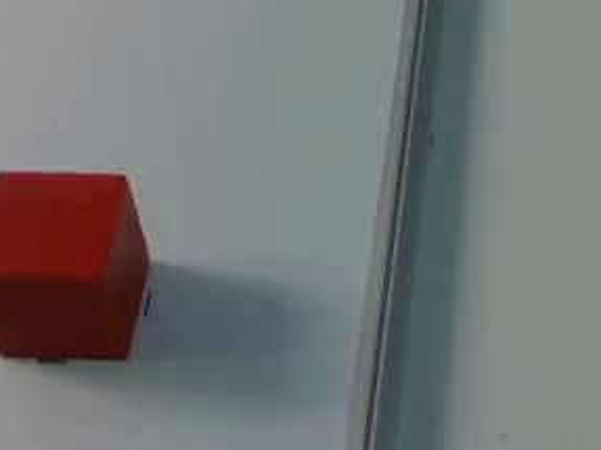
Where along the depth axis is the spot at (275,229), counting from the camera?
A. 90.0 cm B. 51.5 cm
B

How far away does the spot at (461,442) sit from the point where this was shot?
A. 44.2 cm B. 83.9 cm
A

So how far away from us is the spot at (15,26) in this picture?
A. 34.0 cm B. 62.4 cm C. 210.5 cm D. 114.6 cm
B

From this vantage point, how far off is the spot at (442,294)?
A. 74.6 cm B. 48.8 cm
B

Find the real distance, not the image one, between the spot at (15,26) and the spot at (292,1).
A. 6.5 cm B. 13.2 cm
B

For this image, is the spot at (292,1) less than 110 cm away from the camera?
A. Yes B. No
A

